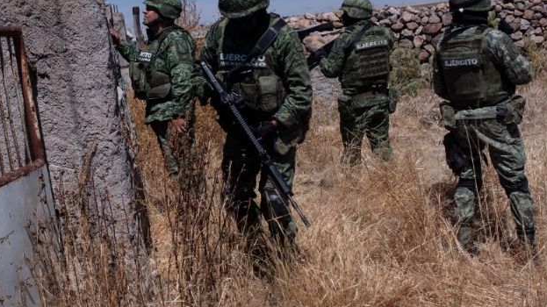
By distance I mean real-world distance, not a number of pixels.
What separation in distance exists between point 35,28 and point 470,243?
276cm

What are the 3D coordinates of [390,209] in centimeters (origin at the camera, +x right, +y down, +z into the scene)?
(72, 34, 394)

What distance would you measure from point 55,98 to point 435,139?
5.42 m

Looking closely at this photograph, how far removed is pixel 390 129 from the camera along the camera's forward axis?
799 centimetres

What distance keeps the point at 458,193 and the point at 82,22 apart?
2493 mm

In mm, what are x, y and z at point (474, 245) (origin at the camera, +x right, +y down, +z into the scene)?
(1135, 519, 3633)

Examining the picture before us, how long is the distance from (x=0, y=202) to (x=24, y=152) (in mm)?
525

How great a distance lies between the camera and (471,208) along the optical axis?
3889mm

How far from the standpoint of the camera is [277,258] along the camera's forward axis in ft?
9.87

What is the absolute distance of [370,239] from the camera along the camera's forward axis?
144 inches

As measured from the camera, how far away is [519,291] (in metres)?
2.73

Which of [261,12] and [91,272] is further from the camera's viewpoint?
[261,12]

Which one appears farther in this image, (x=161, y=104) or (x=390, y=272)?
(x=161, y=104)

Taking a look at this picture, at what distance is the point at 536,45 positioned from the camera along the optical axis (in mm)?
11447

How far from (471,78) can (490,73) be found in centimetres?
11

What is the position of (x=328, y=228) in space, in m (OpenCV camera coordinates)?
(0.32, 0.44, 3.72)

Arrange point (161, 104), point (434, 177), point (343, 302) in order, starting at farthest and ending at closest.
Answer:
point (434, 177), point (161, 104), point (343, 302)

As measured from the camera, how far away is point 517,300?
277 centimetres

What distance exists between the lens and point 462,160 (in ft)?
13.0

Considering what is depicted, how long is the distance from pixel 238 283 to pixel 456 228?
1.56m

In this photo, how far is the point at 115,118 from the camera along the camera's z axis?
8.76ft

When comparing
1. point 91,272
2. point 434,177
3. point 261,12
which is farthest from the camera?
point 434,177
